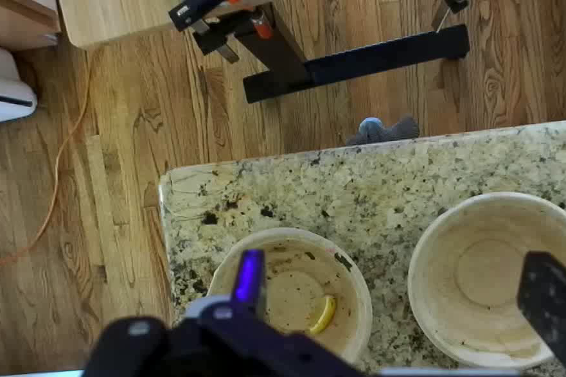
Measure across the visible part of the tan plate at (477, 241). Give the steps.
Real span ≈ 20.8 cm
Opposite edges: (448, 354), (550, 202)
Apparent span = √((550 - 448)² + (354 - 202)²) = 183 px
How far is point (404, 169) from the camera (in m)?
0.60
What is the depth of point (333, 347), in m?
0.61
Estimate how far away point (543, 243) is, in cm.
57.1
